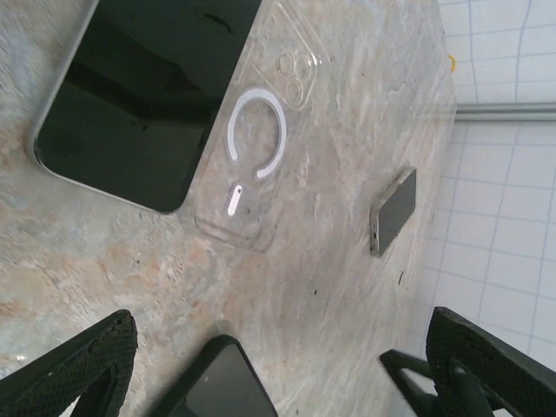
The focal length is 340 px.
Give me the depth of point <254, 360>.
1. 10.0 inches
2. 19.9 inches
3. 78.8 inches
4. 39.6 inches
1

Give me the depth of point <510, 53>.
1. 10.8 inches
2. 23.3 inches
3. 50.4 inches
2

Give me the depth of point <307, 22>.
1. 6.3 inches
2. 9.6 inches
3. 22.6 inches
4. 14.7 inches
2

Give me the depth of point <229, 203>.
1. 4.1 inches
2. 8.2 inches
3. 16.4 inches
2

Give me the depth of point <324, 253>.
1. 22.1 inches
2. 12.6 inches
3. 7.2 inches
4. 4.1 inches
2

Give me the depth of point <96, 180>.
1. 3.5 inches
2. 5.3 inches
2

